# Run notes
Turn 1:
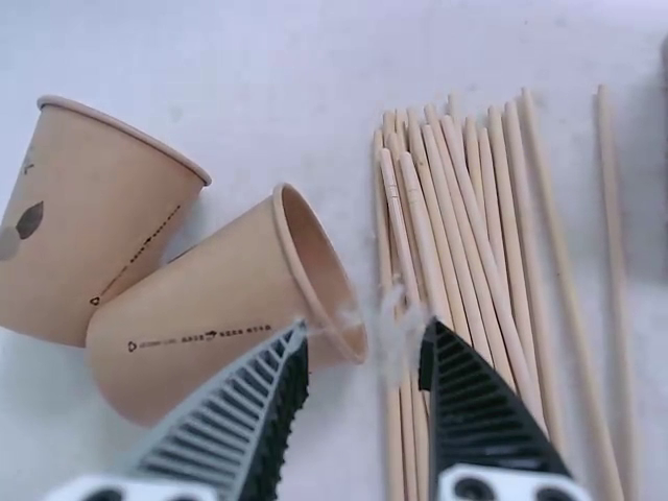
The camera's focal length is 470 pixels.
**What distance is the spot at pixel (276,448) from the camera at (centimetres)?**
10.0

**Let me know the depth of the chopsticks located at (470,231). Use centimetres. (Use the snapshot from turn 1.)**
19.9

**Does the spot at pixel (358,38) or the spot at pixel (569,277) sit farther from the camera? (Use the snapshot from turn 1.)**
spot at pixel (358,38)

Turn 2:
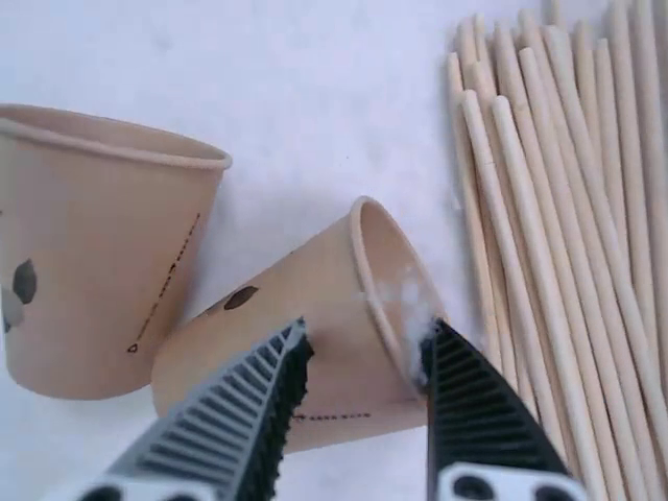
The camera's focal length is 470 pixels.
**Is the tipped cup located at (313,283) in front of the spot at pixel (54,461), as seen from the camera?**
yes

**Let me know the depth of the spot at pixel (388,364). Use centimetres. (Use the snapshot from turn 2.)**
12.1

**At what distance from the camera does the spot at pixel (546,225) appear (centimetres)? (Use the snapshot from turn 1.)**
20.0

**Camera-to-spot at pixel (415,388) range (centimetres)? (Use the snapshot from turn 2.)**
12.3

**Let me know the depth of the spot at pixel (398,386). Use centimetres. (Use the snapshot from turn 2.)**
12.4

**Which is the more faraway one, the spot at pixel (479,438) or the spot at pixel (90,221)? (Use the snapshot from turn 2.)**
spot at pixel (90,221)

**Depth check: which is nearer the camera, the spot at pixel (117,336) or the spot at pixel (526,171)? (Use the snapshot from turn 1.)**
spot at pixel (117,336)

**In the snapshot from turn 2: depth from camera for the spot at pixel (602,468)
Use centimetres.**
16.9

